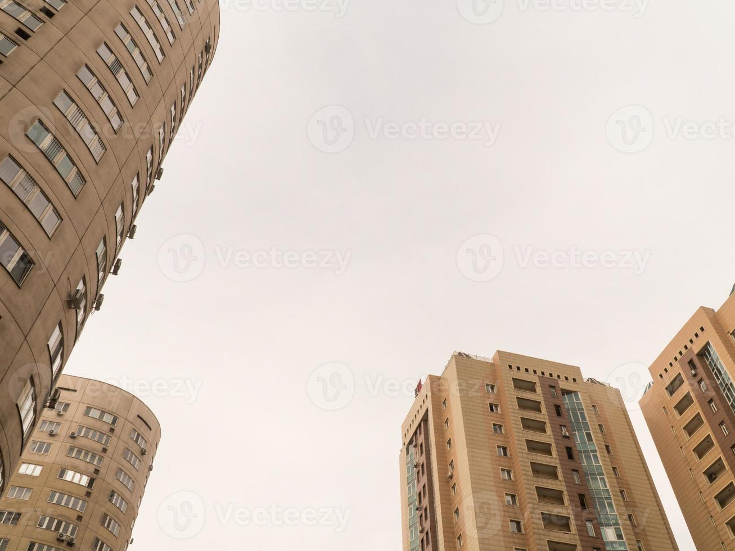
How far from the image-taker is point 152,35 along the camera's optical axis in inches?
1456

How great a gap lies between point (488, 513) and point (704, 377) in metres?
28.1

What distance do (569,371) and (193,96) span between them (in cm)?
5204

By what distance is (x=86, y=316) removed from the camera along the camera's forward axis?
33.6 meters

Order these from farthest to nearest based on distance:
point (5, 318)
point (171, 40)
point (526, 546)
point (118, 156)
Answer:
1. point (526, 546)
2. point (171, 40)
3. point (118, 156)
4. point (5, 318)

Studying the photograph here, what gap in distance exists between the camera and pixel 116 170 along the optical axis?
32612mm

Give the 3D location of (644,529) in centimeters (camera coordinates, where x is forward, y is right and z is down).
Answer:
(5668, 2693, 2466)

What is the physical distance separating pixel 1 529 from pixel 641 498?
62122mm

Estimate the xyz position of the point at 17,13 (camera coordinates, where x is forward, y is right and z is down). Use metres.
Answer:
(28.76, -17.17, -12.85)

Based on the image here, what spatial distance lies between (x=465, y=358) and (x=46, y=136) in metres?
52.3

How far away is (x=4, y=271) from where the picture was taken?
23.3 meters

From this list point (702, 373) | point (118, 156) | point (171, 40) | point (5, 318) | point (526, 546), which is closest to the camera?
point (5, 318)

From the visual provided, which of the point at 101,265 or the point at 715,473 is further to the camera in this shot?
the point at 715,473

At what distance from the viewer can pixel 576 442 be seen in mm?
62639

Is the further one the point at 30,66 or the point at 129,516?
the point at 129,516

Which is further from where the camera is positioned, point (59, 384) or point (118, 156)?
point (59, 384)

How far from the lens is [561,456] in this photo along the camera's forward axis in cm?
6012

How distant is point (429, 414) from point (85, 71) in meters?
51.2

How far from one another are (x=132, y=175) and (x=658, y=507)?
2302 inches

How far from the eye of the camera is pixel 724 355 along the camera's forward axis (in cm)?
5987

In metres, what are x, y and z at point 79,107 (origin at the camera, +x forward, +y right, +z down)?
(29.43, -14.49, -8.43)

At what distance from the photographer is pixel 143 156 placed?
36.3 m

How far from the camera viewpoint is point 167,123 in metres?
39.6
